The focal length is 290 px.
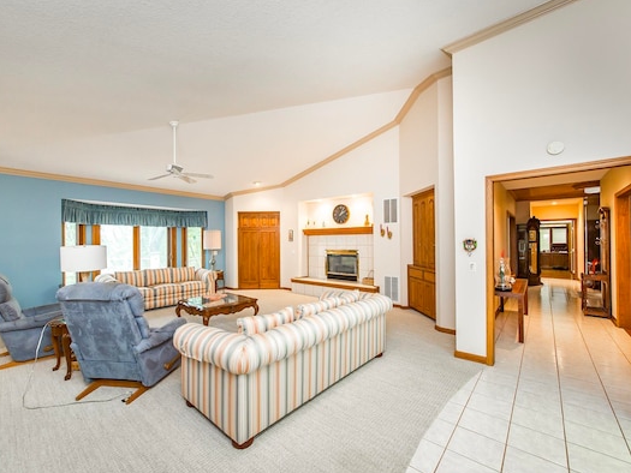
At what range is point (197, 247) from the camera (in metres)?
8.40

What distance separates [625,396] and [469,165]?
8.21 feet

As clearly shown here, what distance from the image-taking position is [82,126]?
12.6 feet

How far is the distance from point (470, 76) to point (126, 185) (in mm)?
7076

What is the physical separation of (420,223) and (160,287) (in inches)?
208

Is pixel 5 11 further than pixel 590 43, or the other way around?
pixel 590 43

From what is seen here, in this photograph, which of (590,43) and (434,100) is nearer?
(590,43)

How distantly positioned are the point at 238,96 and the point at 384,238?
392 centimetres

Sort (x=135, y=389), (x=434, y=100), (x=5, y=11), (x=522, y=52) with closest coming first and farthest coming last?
(x=5, y=11), (x=135, y=389), (x=522, y=52), (x=434, y=100)

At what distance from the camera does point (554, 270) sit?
12.5 metres

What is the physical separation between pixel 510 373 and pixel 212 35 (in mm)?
4287

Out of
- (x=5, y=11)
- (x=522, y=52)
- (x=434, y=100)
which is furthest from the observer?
(x=434, y=100)

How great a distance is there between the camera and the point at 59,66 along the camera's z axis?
2599 mm

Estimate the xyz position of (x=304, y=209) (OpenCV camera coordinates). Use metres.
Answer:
(-0.32, -0.72, 8.00)

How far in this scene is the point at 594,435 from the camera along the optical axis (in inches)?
82.1

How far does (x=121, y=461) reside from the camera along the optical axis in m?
1.75

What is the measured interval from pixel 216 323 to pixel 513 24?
18.0 feet

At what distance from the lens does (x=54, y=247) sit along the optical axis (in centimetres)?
569

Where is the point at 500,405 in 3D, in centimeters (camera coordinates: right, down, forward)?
(154, 142, 246)

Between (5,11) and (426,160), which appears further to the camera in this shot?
(426,160)

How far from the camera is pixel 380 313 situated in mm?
3339

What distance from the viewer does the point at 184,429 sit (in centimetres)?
210

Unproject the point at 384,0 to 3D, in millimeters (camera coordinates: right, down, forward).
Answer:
(558, -1945, 2493)
